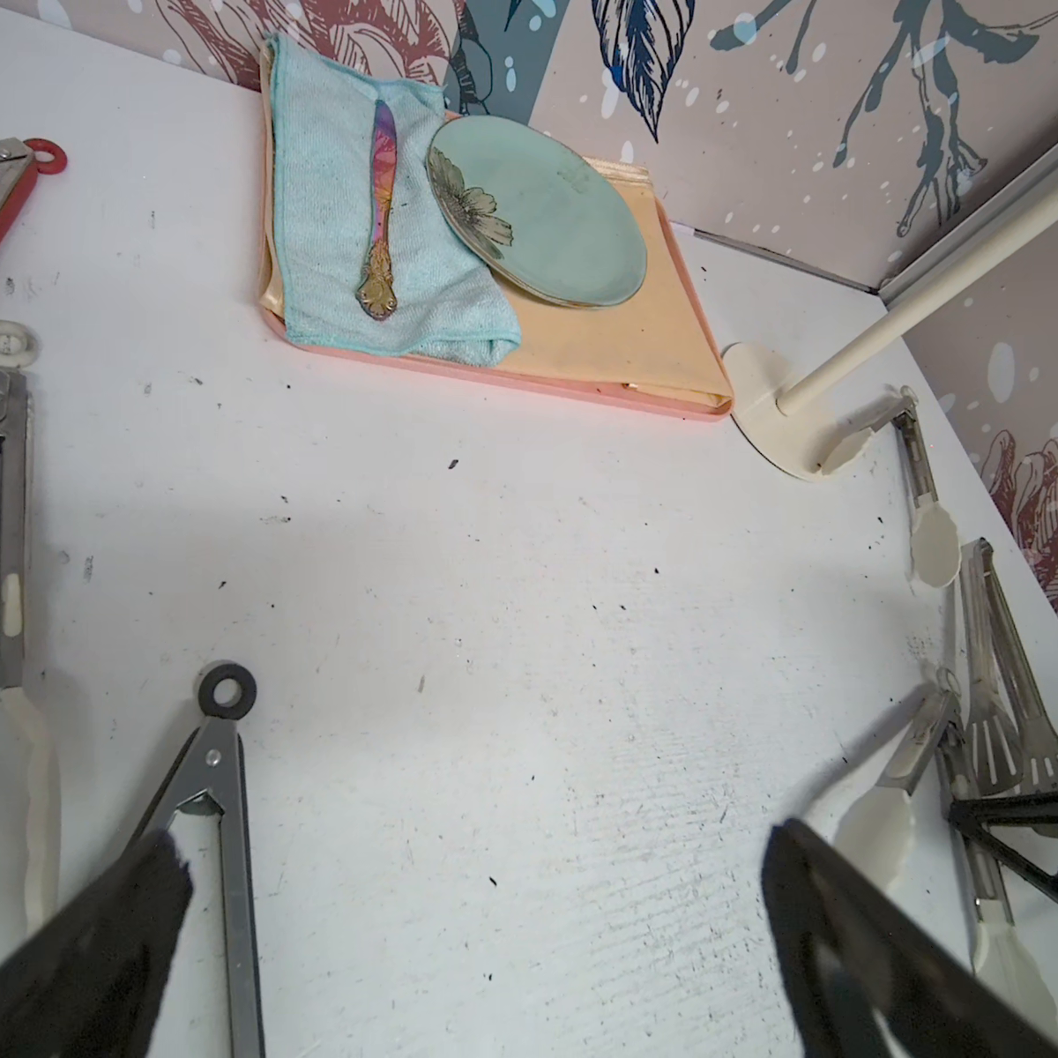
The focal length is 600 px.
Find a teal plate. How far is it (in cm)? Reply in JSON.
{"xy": [535, 211], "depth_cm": 50.1}
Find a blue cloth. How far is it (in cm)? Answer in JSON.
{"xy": [453, 321], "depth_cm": 36.6}
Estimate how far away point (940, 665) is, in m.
0.476
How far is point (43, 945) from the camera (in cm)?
7.2
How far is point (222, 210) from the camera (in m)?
0.380
